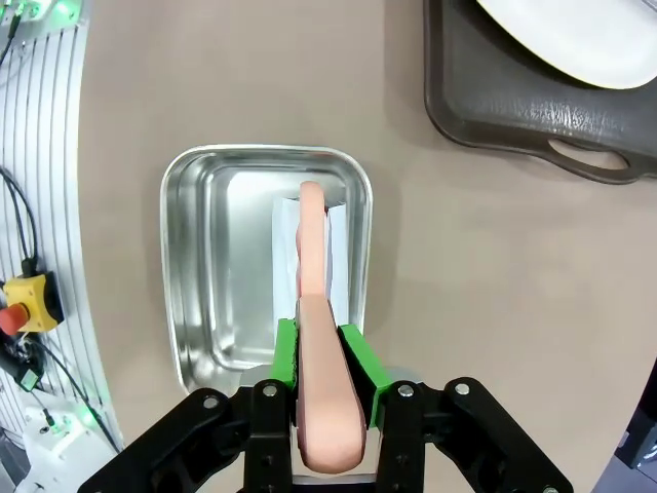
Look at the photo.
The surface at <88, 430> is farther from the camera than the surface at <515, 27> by 29.0 cm.
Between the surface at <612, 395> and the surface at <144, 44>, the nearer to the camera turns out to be the surface at <144, 44>.
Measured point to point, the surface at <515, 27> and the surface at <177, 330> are 31.6 cm apart.
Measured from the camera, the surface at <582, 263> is 26.7 cm away.
